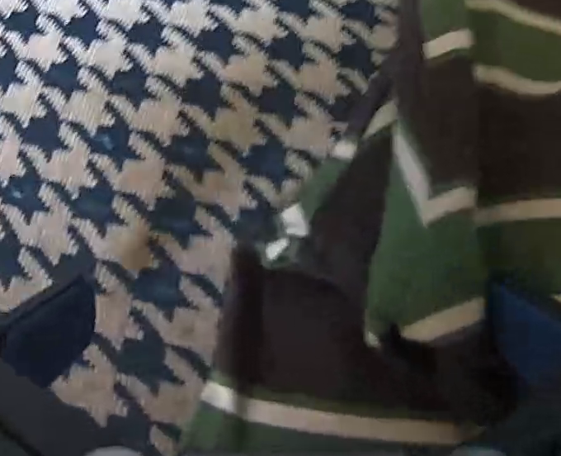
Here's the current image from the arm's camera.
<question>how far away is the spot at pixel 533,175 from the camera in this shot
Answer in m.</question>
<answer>0.171</answer>
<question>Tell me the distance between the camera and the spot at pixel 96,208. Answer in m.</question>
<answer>0.183</answer>
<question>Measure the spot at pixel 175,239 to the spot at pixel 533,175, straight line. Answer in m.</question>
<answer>0.108</answer>
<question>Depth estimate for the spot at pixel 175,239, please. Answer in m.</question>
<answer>0.181</answer>
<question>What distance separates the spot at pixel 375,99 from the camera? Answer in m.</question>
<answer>0.193</answer>
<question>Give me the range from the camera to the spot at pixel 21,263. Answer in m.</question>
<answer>0.173</answer>
